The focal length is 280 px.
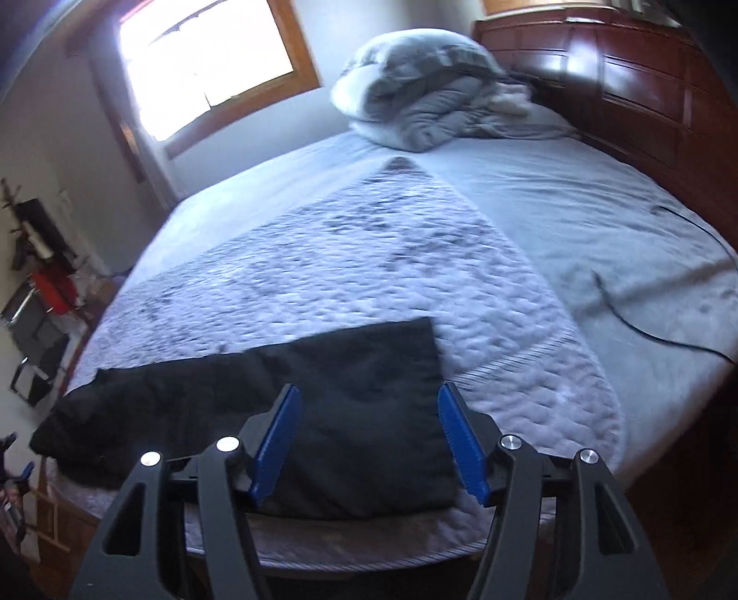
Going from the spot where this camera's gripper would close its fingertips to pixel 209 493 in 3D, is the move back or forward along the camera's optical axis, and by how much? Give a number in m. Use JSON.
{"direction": "back", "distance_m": 0.077}

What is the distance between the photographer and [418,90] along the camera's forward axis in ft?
2.41

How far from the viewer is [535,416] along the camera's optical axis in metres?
0.22

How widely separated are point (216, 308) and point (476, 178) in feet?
2.02

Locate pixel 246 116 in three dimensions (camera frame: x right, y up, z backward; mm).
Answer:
(-862, 1384, -1497)

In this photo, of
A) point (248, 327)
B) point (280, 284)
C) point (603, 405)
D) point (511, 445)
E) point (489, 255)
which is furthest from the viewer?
point (280, 284)

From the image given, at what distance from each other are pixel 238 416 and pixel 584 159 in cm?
94.4

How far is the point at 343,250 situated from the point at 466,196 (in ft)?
0.88

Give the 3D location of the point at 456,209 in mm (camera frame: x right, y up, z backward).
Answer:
(160, 190, -478)

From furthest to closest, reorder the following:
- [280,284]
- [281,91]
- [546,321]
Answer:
[281,91], [280,284], [546,321]

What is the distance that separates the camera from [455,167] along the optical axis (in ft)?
2.05

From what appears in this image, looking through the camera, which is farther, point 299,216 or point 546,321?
point 299,216

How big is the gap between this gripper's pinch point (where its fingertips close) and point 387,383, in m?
0.14

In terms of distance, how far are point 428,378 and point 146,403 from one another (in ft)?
1.37

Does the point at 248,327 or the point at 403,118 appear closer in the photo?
the point at 248,327

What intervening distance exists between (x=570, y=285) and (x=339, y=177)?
0.74m

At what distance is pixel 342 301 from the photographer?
391mm

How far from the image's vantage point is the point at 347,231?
0.54 m

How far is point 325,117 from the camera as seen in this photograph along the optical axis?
158.5 centimetres

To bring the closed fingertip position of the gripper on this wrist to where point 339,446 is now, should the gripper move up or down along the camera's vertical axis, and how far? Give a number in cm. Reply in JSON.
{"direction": "down", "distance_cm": 8.4}

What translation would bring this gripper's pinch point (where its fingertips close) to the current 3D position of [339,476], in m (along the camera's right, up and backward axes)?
(-0.027, -0.106, -0.090)

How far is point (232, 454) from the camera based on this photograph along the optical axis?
6.8 centimetres

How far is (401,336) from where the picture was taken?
0.30 m

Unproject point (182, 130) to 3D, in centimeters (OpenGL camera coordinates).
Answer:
(-140.4, 137.1, -144.7)

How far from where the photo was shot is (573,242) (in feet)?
1.12

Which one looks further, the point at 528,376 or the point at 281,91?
the point at 281,91
